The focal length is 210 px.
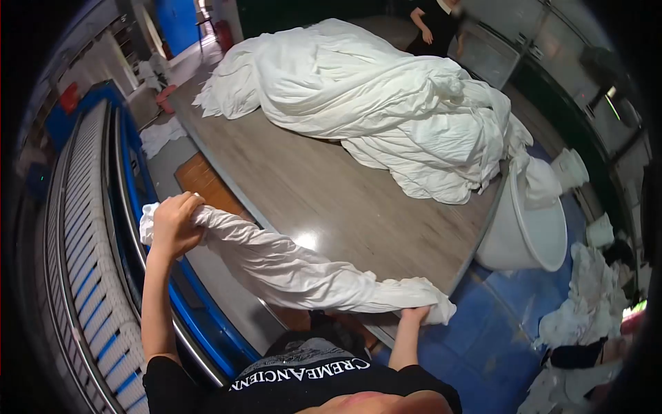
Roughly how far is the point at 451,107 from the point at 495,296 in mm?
1599

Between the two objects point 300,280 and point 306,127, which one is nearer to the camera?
point 300,280

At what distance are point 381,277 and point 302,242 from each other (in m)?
0.351

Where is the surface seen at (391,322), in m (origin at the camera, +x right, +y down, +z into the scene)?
(0.233, 0.447, 0.765)

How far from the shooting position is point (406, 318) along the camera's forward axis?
0.544 metres

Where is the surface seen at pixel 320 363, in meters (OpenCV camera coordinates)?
(-0.022, 0.230, 0.268)

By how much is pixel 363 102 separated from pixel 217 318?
142.6 centimetres

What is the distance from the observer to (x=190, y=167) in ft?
5.148

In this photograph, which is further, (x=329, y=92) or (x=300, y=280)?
(x=329, y=92)

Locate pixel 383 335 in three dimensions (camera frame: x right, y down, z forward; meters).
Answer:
(0.196, 0.490, 0.738)

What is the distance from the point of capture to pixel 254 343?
1092 mm

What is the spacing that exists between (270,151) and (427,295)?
933 mm

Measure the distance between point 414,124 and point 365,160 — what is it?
0.976ft

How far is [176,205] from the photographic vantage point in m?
0.276

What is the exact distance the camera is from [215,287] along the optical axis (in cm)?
122.5

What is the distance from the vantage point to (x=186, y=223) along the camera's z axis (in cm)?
29.2

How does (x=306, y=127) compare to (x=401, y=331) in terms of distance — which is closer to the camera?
(x=401, y=331)

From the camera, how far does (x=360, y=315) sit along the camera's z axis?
2.572ft

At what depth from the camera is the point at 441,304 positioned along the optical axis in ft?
2.211

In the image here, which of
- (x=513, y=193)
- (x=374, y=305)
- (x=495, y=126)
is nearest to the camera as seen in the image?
(x=374, y=305)

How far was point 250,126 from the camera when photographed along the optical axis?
108.3 centimetres

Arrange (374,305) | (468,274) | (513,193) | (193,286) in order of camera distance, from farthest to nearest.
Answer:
1. (468,274)
2. (193,286)
3. (513,193)
4. (374,305)

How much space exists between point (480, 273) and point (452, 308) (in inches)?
38.69
